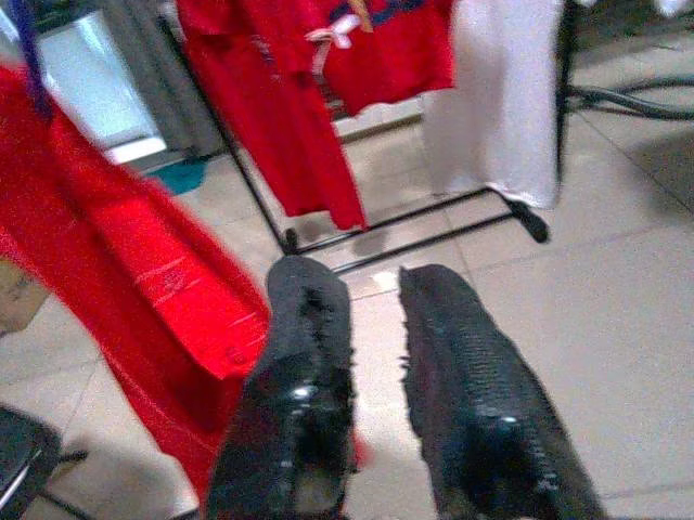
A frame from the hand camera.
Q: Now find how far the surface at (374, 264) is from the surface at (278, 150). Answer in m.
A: 0.397 m
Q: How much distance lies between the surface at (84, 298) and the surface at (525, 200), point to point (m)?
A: 1.103 m
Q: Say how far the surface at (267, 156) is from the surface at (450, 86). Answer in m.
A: 0.471 m
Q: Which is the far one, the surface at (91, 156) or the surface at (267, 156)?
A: The surface at (267, 156)
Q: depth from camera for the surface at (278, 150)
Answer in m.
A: 1.059 m
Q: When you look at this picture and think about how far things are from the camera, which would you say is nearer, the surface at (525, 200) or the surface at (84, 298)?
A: The surface at (84, 298)
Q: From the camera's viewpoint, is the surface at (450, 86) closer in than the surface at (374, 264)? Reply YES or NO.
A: YES
